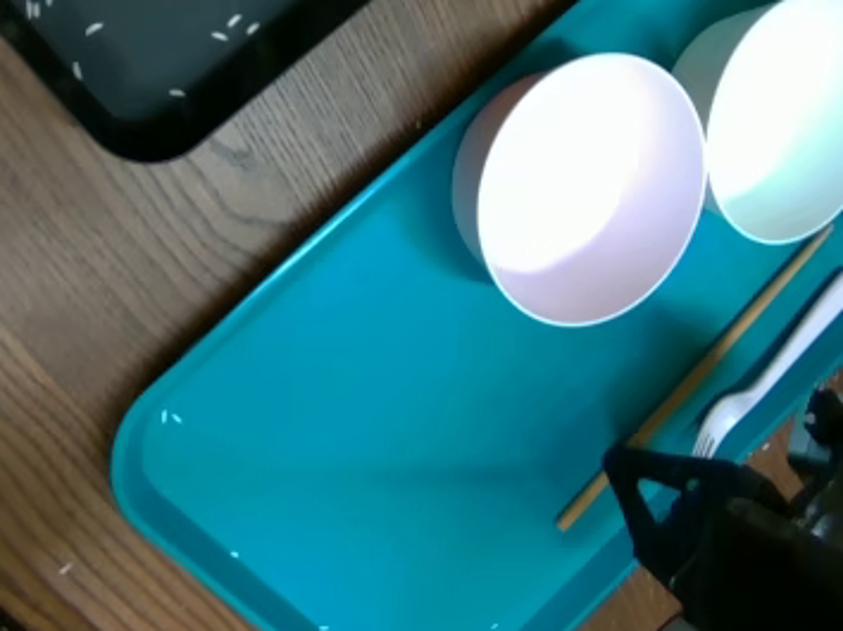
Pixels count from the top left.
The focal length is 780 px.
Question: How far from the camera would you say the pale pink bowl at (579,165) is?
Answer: 14.5 inches.

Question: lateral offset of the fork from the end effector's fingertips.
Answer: 9.3 inches to the right.

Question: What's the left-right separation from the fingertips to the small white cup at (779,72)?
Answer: 8.9 inches to the right.

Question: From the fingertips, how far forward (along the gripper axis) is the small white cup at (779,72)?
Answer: 12.6 inches.

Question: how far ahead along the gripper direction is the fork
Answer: 12.0 inches.

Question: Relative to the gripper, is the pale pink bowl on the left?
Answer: No.

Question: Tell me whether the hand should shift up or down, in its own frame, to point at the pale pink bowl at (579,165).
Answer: Down.

